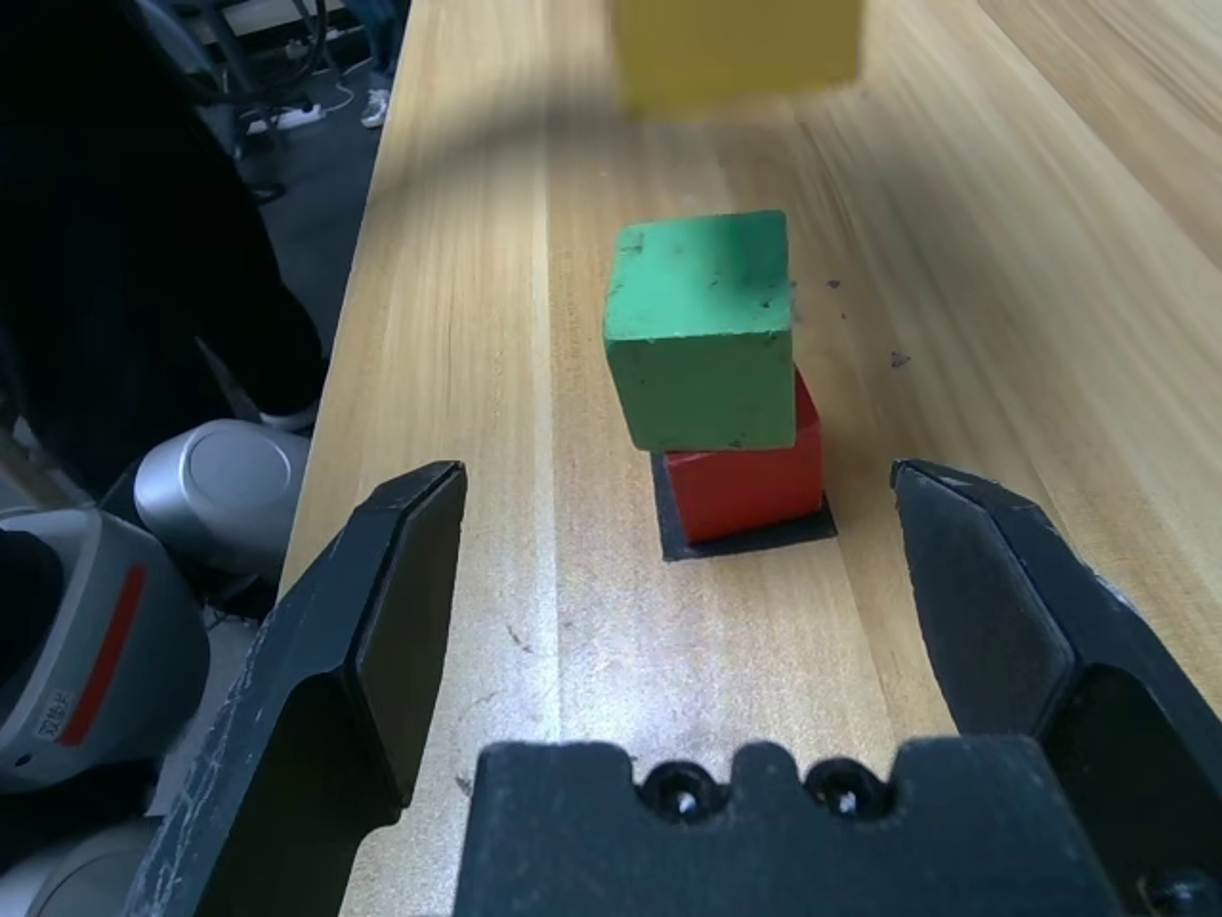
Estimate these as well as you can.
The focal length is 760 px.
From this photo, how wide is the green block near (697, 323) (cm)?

4.0cm

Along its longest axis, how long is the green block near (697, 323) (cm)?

5.6cm

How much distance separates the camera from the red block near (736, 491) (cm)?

20.4cm

